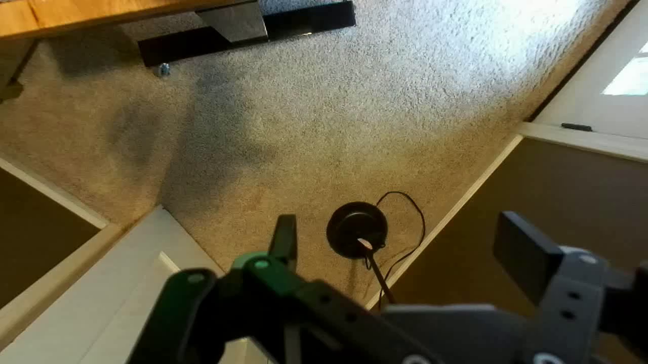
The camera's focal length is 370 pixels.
If you measured from the camera, would the point at (335, 121) or the point at (574, 264) be closer? Answer: point at (574, 264)
From this vantage point, how far off is the point at (144, 172)? Use feet. Leave out the unit. Answer: 4.1
Would you say the point at (469, 59) sits under 2.6 feet away from the camera? Answer: no
Estimate, in the real 3D scene, the distance from the point at (335, 121) to the point at (144, 172). Use feet. Leave out the unit. Answer: 2.2
Distance between the point at (574, 264) and the point at (418, 270) please
Use feet. Leave out the unit. Answer: 4.3
Tell me how far into the scene the point at (255, 117) sits, measured from the camera. Use feet. Leave out the unit. Answer: 4.1
How distant is the point at (255, 117) from the point at (469, 59)? Use feet. Leave out the unit. Answer: 2.5
